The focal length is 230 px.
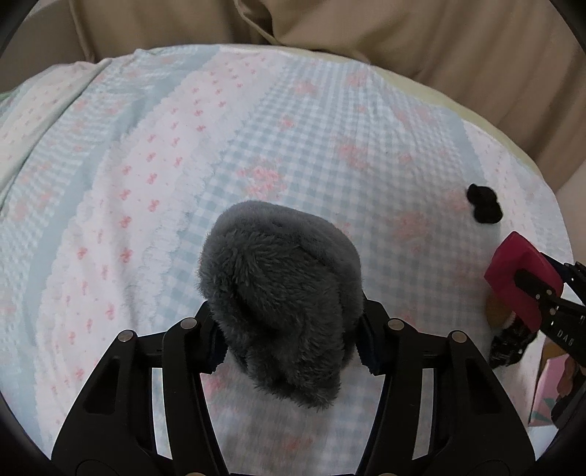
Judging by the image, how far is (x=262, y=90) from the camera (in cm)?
27.7

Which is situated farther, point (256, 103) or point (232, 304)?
point (256, 103)

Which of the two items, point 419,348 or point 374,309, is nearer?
point 419,348

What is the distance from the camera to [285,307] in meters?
0.070

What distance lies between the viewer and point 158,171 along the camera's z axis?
0.631ft

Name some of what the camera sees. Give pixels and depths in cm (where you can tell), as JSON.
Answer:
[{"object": "red pouch", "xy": [512, 267]}, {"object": "checked bedspread", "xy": [182, 153], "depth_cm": 20.5}]

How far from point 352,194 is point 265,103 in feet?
0.569

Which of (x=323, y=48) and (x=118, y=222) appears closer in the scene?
(x=118, y=222)

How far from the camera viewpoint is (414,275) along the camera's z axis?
17.2 centimetres

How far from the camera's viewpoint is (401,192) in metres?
0.211

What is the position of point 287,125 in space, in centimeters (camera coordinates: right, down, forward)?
(-0.8, -12.1, 24.4)

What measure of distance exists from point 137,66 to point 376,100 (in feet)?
1.660

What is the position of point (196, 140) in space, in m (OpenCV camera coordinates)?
(-0.105, -0.095, 0.215)

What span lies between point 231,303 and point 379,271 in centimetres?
13.4

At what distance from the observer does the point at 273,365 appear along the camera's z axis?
76 mm

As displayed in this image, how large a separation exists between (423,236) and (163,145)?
0.939ft

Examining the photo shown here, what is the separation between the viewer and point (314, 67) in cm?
32.8

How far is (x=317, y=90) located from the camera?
0.958ft
